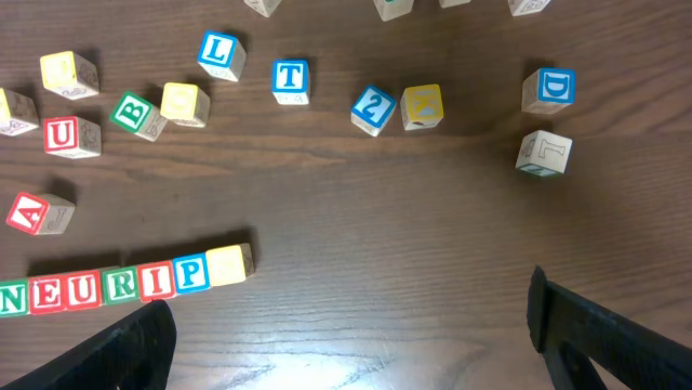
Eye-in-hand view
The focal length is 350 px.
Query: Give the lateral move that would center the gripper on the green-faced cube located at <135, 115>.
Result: Left: 18.3 centimeters
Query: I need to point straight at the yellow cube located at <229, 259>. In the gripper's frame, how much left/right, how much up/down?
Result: Left: 9.6 centimeters, down: 10.1 centimeters
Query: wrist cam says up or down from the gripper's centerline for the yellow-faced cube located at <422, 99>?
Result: Up
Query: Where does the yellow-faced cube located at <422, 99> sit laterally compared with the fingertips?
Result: Right: 6.7 centimeters
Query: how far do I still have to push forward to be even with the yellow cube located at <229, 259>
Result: Approximately 17.2 centimeters
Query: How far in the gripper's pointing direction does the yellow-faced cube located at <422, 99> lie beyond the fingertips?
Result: Approximately 23.7 centimeters
